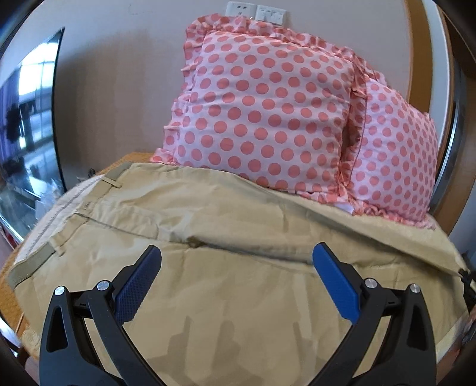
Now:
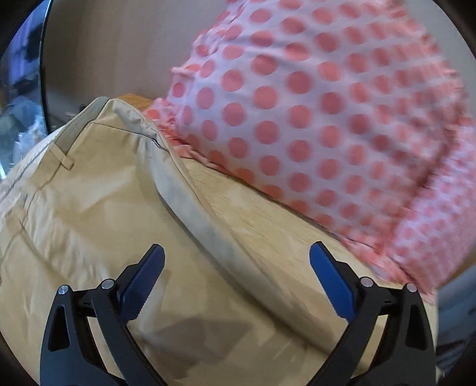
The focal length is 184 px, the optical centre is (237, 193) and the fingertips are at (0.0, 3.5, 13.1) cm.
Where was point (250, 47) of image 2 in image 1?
[205, 102]
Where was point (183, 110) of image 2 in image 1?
[177, 149]
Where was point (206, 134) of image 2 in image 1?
[195, 157]
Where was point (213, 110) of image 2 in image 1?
[195, 143]
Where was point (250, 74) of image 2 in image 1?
[209, 118]
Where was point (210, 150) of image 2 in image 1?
[200, 165]
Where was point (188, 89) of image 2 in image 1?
[176, 137]
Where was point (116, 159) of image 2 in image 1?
[149, 179]
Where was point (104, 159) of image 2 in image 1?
[141, 180]
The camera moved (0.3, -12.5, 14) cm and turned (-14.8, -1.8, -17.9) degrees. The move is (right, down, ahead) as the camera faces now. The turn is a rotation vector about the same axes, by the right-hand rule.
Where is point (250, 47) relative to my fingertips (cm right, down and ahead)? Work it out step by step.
Match in image 1: (205, 102)
Lens distortion: too large to triangulate
Depth by eye: about 16.5 cm
Right of the camera: about 1.5 cm
Down from the camera: about -17.2 cm
From the fingertips = (right, down, depth) - fingertips = (1.5, -17.2, 16.5) - (0.0, 3.5, 13.1) = (1.5, -20.7, 3.4) cm
Between the fingers? no
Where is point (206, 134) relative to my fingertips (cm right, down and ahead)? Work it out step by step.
Match in image 1: (195, 157)
Lens distortion: small
With the camera's turn undone = (195, 157) rotated by (14.8, 1.8, 17.9) degrees = (219, 93)
Shift in y = 93 - 134 = -41 px
Pixels from centre = 93 - 193 = -100 px
Depth = (focal length * move down - pixels from centre * move ahead) / shift = (184 * (-12.5) - (-100) * 14) / (-41) = (-2300 - (-1400)) / (-41) = -900 / (-41) = 22.0 cm
Right of the camera: about -3.8 cm
Down from the camera: about -7.4 cm
From the fingertips = (right, down, depth) - fingertips = (-3.8, -7.4, 22.0) - (0.0, 3.5, 13.1) = (-3.8, -10.9, 8.9) cm
Between the fingers? no
